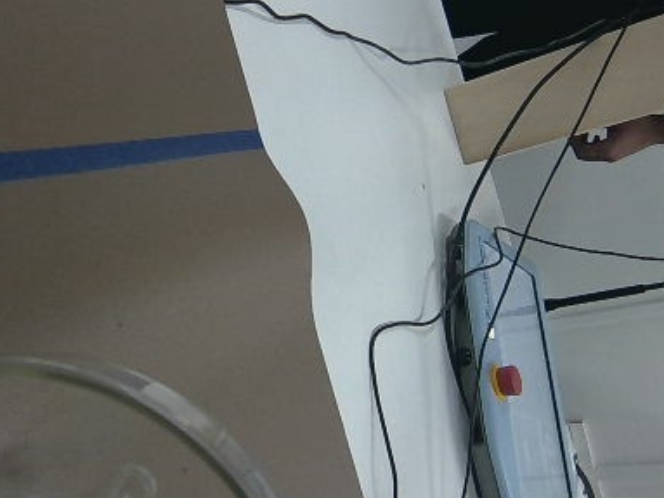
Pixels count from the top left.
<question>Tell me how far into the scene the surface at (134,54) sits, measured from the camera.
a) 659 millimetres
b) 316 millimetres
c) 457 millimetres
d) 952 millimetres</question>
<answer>b</answer>
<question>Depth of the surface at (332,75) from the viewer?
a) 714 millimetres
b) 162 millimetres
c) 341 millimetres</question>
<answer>a</answer>
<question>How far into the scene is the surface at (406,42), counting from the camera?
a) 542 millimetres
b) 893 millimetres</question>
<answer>b</answer>
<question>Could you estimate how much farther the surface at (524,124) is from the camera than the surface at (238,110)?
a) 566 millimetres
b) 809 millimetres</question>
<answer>a</answer>
